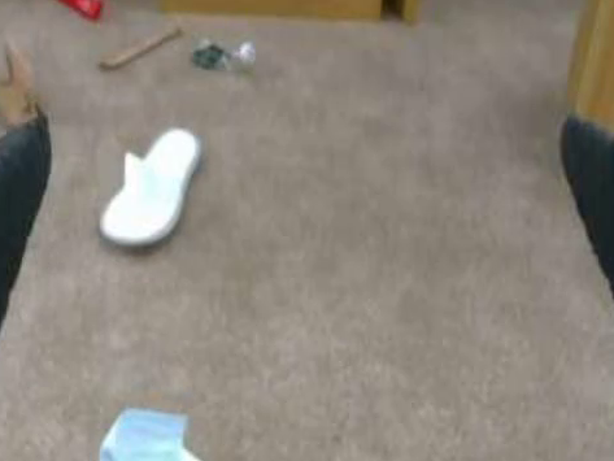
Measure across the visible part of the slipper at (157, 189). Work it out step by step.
Actual size ~ 9.7 cm
Opposite edges: (124, 176), (183, 200)
Size in the image = sqrt((183 - 124)**2 + (200 - 176)**2) = 64 px
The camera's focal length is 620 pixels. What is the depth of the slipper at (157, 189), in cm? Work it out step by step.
Depth = focal length * actual size / size in the image = 620 * 9.7 / 64 = 94.0 cm
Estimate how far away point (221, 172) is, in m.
1.073
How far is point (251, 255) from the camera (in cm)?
91.1
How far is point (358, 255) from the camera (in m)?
0.925
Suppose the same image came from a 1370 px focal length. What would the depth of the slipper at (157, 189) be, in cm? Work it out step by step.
Depth = focal length * actual size / size in the image = 1370 * 9.7 / 64 = 207.6 cm
